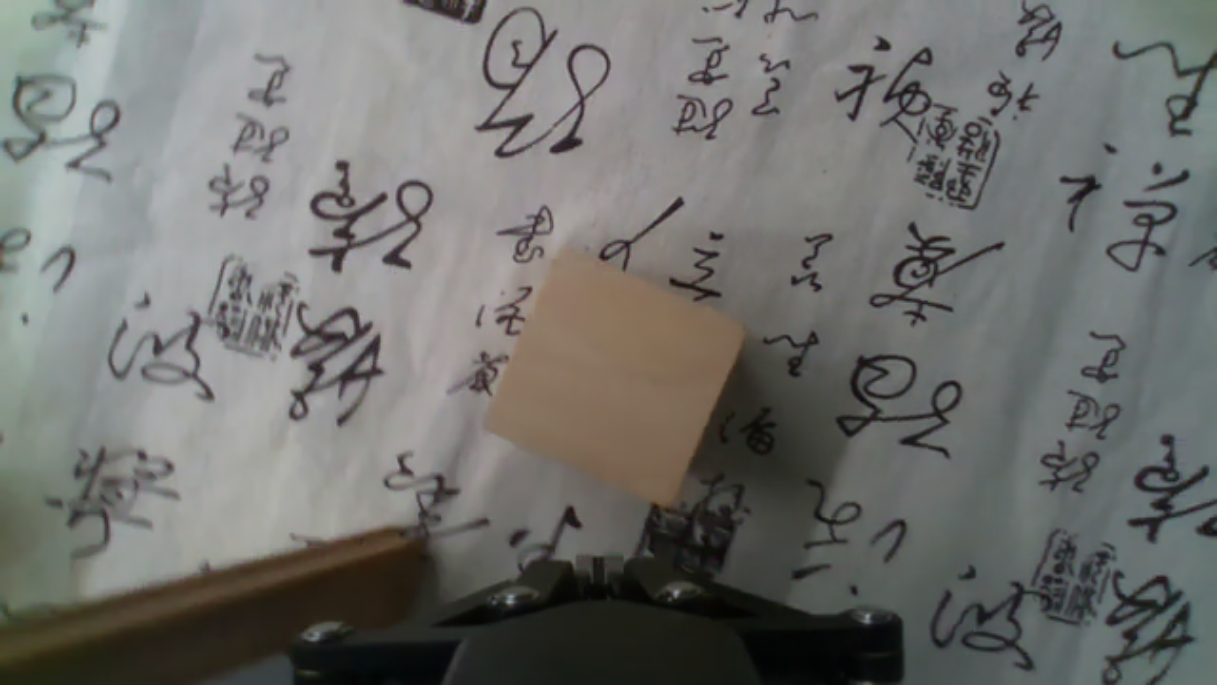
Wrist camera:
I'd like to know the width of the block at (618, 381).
2.4 inches or so.

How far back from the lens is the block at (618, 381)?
I'd say 9.9 inches.

